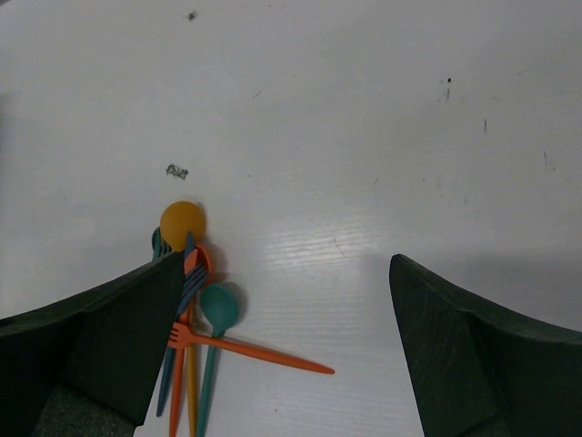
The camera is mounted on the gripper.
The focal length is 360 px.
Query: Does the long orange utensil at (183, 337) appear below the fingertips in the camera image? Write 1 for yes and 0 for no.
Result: 1
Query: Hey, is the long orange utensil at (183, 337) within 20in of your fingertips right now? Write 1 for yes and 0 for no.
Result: 1
